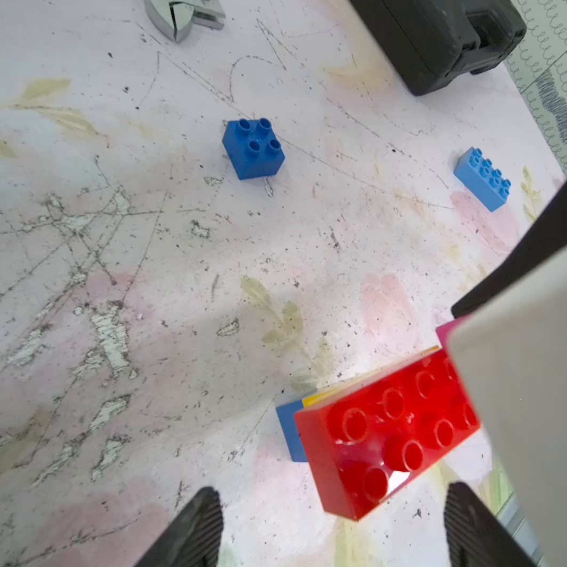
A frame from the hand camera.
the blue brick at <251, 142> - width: 0.03 m
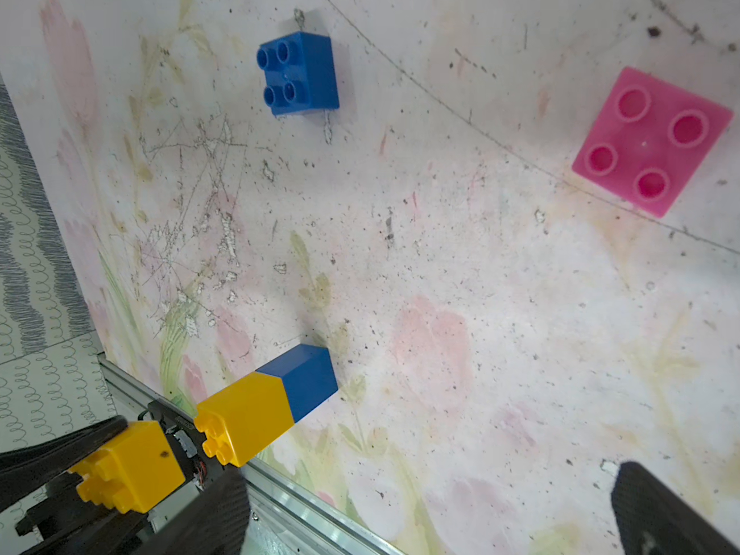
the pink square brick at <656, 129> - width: 0.03 m
